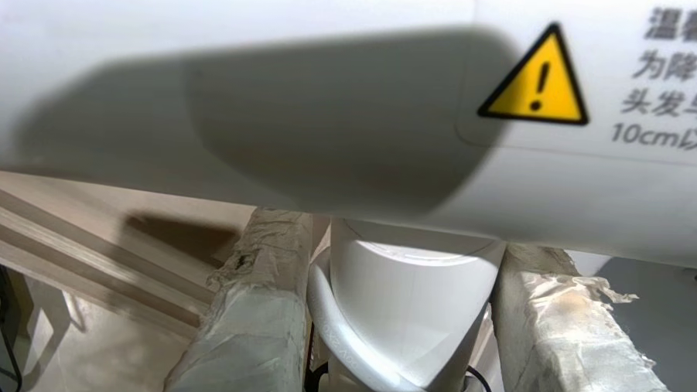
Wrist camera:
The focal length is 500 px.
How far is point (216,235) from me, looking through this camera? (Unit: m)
0.711 m
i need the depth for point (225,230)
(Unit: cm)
71.2 cm
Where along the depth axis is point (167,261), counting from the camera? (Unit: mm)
685 mm
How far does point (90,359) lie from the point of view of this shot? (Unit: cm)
91.8 cm
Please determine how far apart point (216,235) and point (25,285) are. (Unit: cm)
42.8 cm
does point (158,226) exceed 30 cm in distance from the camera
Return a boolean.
true
